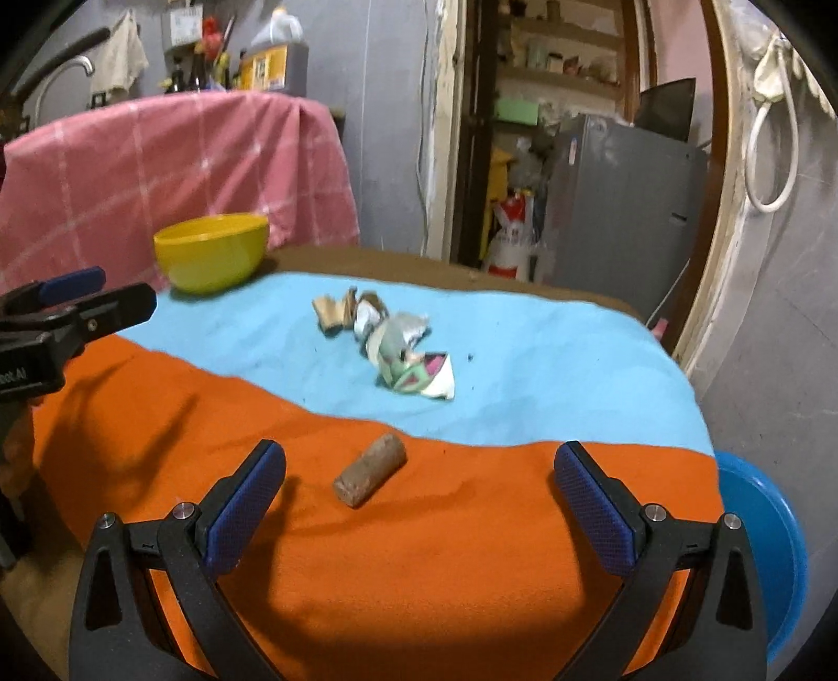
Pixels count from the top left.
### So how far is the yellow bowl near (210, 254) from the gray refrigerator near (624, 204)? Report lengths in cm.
approximately 109.3 centimetres

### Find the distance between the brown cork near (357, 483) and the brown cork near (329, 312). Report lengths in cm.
approximately 14.7 centimetres

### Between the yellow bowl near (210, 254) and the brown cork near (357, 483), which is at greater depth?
the yellow bowl

